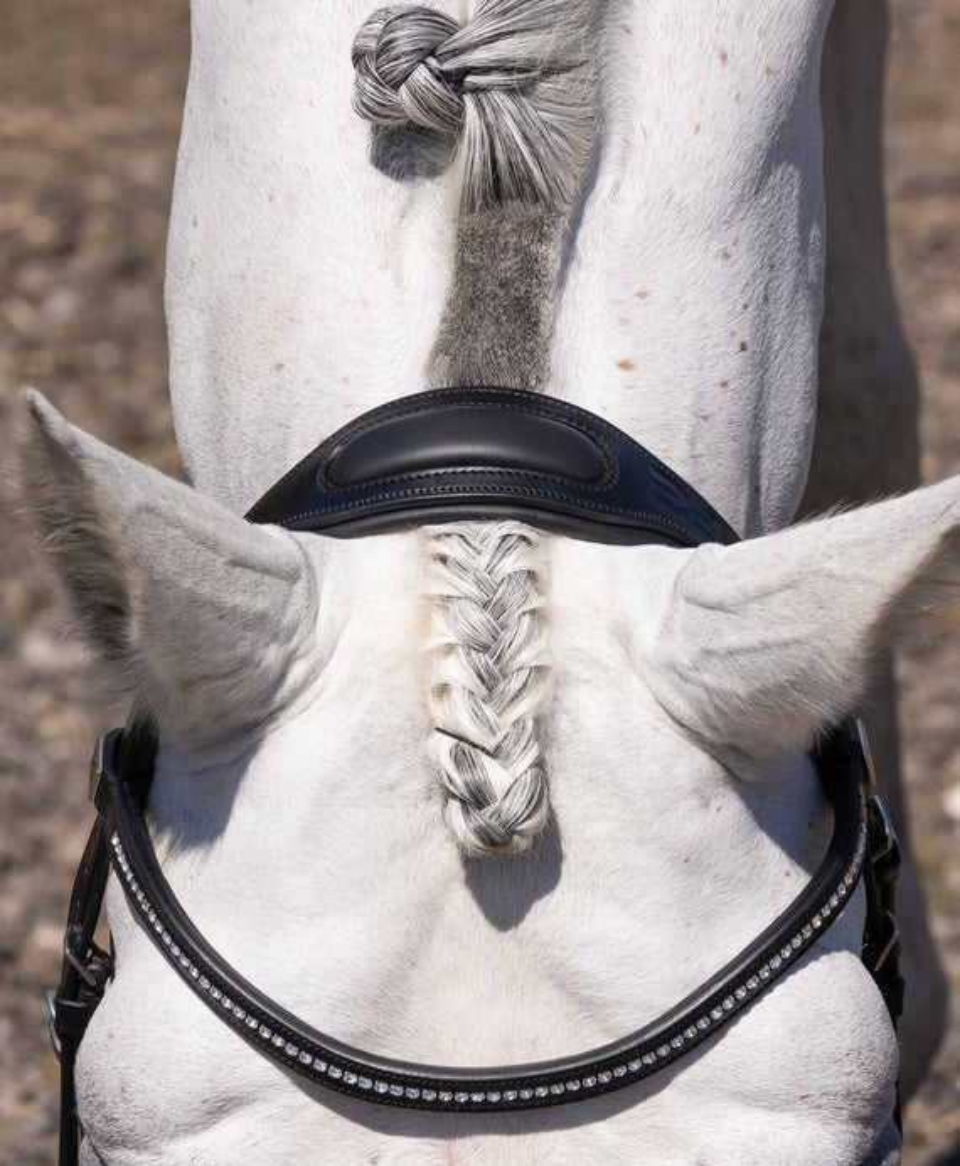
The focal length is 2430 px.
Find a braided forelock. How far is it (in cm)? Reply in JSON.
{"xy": [489, 681], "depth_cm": 74.0}
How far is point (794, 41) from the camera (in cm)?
88.0
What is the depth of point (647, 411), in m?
0.831
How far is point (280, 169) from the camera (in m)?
0.861
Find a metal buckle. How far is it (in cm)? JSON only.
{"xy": [866, 752], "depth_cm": 85.1}
